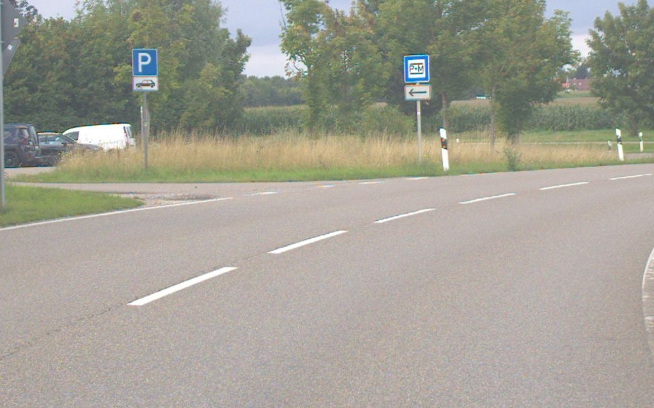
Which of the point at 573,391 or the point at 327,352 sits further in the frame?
the point at 327,352

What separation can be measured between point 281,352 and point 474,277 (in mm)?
6255

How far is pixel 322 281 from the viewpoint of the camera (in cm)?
1890

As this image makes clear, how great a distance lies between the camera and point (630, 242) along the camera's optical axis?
81.8ft

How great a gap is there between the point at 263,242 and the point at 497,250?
253 cm

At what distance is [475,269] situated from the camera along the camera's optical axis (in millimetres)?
20581

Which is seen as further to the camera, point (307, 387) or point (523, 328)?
point (523, 328)

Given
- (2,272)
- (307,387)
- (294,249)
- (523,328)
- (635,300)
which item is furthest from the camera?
(294,249)

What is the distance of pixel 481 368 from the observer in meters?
13.0

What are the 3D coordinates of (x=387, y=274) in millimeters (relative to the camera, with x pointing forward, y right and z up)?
(19714, 538, -632)

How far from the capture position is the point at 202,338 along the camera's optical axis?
1437 centimetres

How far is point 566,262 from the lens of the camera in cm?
2158

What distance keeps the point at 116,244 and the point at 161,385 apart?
11113mm

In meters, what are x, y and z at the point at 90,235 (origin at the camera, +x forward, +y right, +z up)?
(24.19, -2.61, -0.35)

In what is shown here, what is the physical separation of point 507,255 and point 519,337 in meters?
7.84

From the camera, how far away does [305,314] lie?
630 inches

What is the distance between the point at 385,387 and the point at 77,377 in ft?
5.70

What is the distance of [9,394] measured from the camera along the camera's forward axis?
11.4 meters

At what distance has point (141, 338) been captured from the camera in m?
14.2

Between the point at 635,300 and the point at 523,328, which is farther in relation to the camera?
the point at 635,300

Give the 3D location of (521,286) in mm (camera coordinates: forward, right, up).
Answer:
(18889, 1675, -703)

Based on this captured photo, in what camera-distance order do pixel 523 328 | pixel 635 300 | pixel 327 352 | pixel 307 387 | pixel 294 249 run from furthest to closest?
pixel 294 249 > pixel 635 300 > pixel 523 328 > pixel 327 352 > pixel 307 387

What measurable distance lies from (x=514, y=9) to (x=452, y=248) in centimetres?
4081
